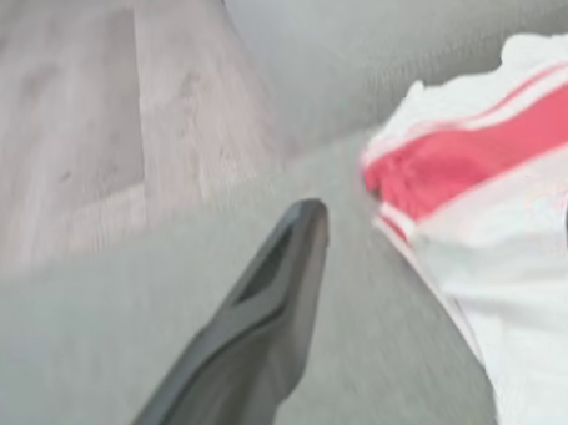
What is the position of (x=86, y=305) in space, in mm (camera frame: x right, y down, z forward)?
(-80, 39, 288)

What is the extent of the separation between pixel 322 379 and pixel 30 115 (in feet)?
5.122

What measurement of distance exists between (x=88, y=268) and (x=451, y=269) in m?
0.185

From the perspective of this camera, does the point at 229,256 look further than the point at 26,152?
No

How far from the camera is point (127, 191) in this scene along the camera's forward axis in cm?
115.9

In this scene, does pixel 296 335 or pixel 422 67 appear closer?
pixel 296 335

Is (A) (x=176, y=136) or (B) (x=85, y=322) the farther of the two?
(A) (x=176, y=136)

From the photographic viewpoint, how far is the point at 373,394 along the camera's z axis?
7.27 inches

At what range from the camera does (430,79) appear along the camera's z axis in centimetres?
45.8

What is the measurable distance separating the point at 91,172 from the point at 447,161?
1.098m

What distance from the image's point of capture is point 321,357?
0.205m

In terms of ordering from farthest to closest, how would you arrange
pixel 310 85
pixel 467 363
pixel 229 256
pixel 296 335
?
pixel 310 85 > pixel 229 256 > pixel 467 363 > pixel 296 335

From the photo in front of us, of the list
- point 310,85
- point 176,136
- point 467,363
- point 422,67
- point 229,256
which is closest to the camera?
point 467,363

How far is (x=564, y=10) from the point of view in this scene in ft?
1.481

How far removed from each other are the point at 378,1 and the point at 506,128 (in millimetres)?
312

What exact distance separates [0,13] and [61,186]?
1693 mm

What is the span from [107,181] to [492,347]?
1.109m

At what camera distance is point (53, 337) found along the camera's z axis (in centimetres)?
27.8

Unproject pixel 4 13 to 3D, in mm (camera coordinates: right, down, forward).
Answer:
(-1049, -775, 2606)

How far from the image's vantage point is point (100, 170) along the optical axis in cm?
125.7

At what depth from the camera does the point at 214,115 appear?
129.1 centimetres

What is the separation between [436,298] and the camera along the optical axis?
20.3 centimetres

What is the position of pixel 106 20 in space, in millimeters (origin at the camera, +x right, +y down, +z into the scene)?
(-553, -620, 2108)
